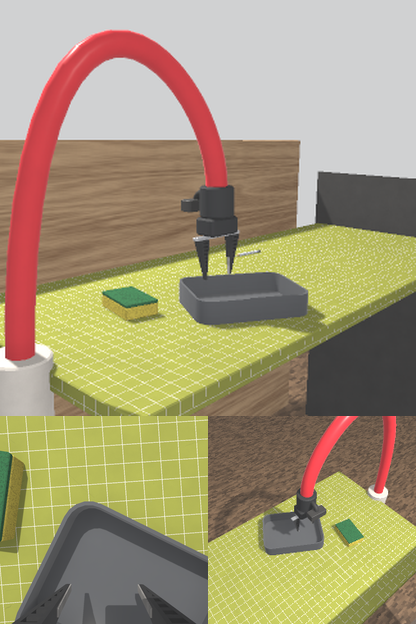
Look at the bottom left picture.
Prompt: What's the depth to the tray near <117, 570>?
A: 0.117m
B: 0.269m
C: 0.177m
Response: C

Prompt: Depth of pixel <135, 622> from the viewer?
A: 0.587m
B: 0.178m
C: 0.395m
D: 0.265m
Response: B

Prompt: How far is pixel <9, 545> from where the picture was taken?
A: 0.178m
B: 0.121m
Response: A

Prompt: Estimate how far from the lens pixel <193, 615> is.
A: 0.179m
B: 0.082m
Response: A

Prompt: Please verify whether the lens is less than 0.08m from pixel <72, 446>.
A: No
B: Yes
Response: A

Prompt: Is pixel <197, 514> less than 0.1m from the camera?
A: Yes
B: No
Response: B

